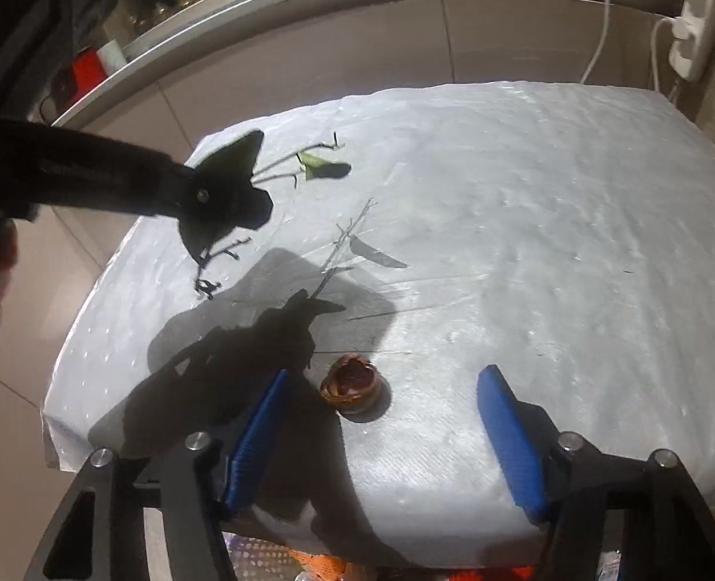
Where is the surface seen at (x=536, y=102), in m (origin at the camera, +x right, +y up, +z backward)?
(0.166, 0.178, -0.267)

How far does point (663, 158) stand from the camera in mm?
184

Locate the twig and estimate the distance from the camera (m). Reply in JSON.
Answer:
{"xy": [281, 161], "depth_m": 0.290}

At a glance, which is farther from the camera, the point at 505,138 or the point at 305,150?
the point at 305,150

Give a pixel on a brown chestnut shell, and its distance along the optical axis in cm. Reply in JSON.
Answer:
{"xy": [353, 384], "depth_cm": 13.8}

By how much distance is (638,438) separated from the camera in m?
0.097

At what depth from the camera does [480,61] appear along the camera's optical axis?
36.3cm

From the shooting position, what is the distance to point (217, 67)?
0.413 meters

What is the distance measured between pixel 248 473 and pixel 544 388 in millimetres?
112

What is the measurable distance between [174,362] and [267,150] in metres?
0.221

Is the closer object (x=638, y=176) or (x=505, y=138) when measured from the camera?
(x=638, y=176)

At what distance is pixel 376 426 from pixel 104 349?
0.670 ft

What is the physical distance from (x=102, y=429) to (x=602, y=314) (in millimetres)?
283

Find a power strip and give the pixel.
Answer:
[697,22]

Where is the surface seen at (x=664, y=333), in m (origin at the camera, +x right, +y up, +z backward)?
(0.141, -0.021, -0.116)

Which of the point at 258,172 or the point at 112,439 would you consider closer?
the point at 112,439

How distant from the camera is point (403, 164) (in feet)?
0.781

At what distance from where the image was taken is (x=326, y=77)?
1.372ft

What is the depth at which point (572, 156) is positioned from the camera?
0.206 metres

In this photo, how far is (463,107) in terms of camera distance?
280 millimetres
